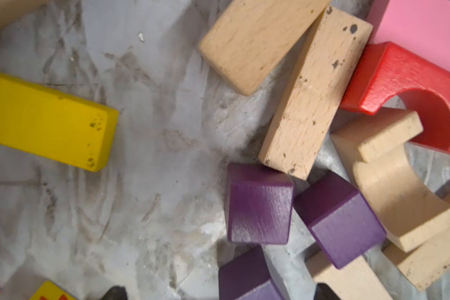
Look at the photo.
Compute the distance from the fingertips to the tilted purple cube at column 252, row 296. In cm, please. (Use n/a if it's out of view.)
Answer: 4.5
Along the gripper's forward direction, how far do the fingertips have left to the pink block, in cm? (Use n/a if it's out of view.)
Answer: 7.0
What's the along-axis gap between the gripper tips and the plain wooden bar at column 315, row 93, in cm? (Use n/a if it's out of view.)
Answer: 6.3
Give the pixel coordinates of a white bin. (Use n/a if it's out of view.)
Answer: n/a
